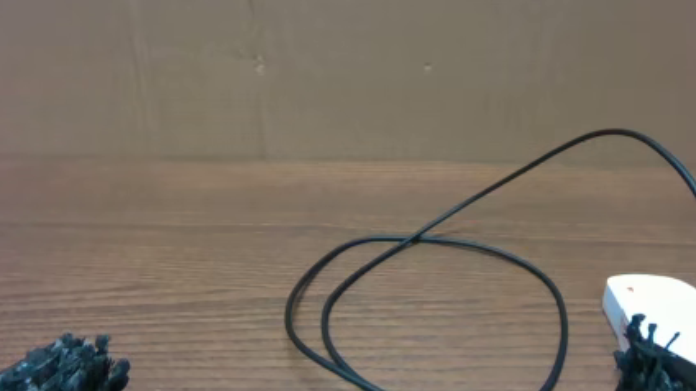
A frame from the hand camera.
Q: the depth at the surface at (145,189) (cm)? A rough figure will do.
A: about 60 cm
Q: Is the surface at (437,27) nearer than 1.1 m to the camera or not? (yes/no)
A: yes
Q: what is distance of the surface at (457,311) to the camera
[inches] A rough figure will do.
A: about 15 in
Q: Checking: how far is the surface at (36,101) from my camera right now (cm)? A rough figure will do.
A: about 67 cm
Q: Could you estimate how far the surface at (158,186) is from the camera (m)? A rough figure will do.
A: about 0.60 m
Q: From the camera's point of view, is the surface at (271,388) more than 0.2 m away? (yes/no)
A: yes
